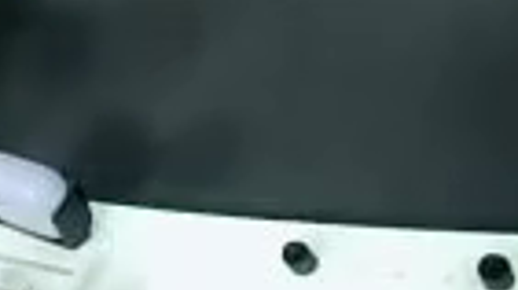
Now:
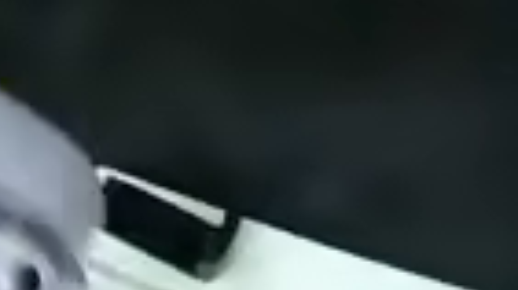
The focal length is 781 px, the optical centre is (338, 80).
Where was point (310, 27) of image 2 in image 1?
[150, 72]
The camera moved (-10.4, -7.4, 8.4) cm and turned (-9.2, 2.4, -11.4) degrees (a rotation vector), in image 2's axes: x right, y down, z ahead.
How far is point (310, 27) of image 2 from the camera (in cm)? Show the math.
Match in image 1: (150, 72)
Lens distortion: small
Corrected for the turn = (150, 72) rotated by (9.2, -2.4, 11.4) degrees = (129, -96)
Parallax in x = 129 - 310 = -181 px
Pixels from centre = 129 - 338 = -209 px
Depth = (focal length * move right - pixels from centre * move ahead) / parallax = (781 * (-10.4) - (-209) * 8.4) / (-181) = (-8122.4 - (-1755.6)) / (-181) = -6366.8 / (-181) = 35.2 cm
